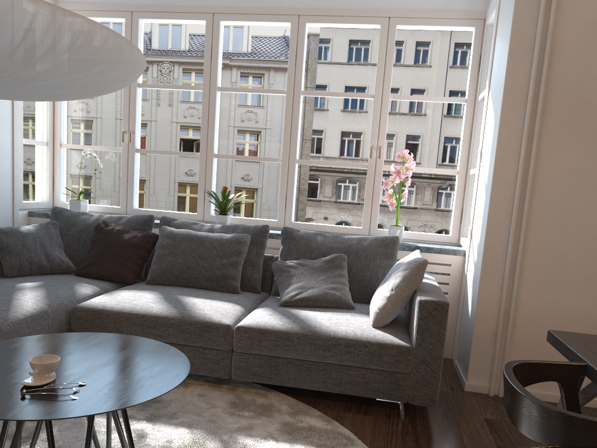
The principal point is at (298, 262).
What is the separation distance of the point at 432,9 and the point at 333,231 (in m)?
1.80

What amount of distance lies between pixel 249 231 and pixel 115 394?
2141mm

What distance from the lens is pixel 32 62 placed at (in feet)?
5.52

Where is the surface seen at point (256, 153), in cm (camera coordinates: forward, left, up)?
(5954, 481, 1266)

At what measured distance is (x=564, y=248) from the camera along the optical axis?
298cm

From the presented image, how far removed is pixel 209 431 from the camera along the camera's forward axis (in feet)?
7.82

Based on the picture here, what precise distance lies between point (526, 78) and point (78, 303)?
2.89 metres

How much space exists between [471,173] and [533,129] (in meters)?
0.85

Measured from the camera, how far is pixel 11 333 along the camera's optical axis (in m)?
2.49

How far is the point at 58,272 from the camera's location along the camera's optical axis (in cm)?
356

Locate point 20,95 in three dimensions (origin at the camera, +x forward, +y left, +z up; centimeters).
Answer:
(214, 115, 69)

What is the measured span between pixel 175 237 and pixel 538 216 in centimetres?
232

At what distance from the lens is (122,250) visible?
3558 millimetres

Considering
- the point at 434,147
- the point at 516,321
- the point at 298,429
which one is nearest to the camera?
the point at 298,429

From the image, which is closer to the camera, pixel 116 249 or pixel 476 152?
pixel 116 249

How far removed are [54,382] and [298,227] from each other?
2.72 metres

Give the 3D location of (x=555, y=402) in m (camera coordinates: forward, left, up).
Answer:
(3.09, -1.54, -0.84)

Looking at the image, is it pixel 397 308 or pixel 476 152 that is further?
pixel 476 152

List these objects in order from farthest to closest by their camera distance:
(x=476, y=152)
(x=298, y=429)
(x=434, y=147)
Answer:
(x=434, y=147), (x=476, y=152), (x=298, y=429)

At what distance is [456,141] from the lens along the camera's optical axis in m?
53.7

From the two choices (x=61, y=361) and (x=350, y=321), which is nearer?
(x=61, y=361)

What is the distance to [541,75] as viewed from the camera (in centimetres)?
289

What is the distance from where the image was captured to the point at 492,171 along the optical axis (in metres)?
3.00
